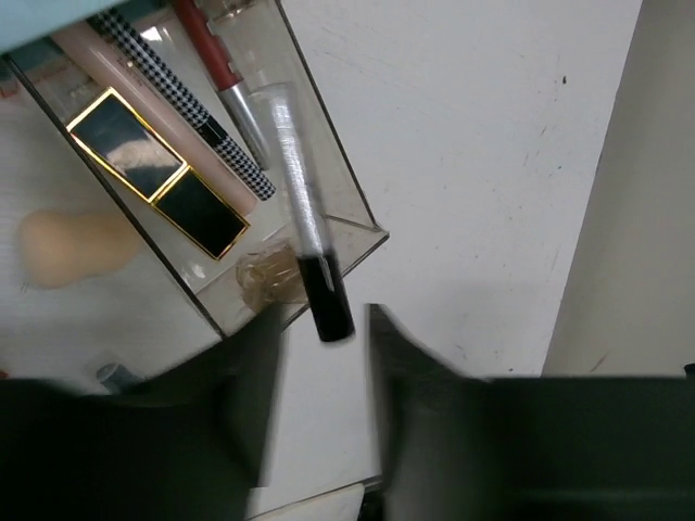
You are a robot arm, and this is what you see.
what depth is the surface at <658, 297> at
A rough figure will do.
23 inches

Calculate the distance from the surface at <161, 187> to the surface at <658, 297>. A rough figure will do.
26 inches

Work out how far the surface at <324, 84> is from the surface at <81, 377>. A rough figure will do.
10 inches

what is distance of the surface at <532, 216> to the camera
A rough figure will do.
21 inches

